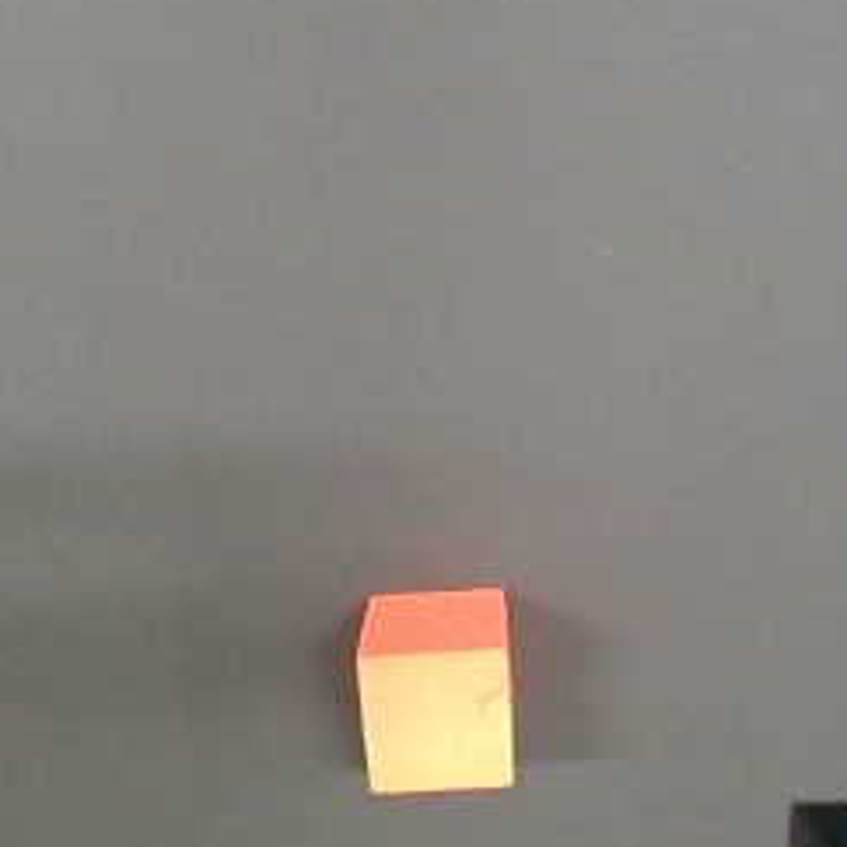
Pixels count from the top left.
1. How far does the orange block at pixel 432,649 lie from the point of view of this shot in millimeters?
Close to 559 millimeters.
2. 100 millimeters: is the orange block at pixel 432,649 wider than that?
No.
